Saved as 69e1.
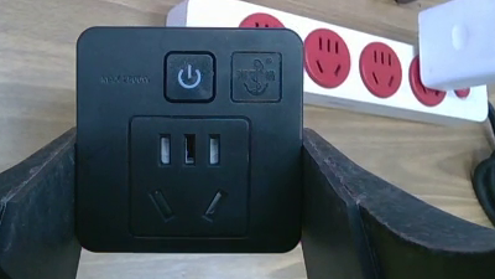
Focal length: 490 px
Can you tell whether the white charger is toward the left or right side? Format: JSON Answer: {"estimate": "right"}
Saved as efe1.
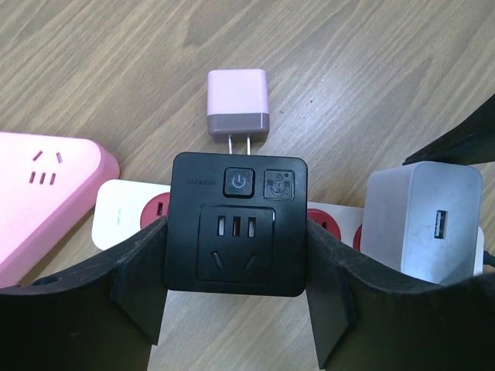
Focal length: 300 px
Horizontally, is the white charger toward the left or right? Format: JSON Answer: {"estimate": "right"}
